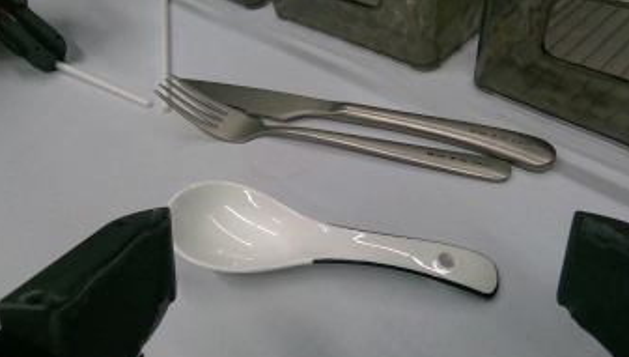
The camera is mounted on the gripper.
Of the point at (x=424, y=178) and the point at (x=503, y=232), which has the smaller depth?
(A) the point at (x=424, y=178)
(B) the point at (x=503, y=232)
B
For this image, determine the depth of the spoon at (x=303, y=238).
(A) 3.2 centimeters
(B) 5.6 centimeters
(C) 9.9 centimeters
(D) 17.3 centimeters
D
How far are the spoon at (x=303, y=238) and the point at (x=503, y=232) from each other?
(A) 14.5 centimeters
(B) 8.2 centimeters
B
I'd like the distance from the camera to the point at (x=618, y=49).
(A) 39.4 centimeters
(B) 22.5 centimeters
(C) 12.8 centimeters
B
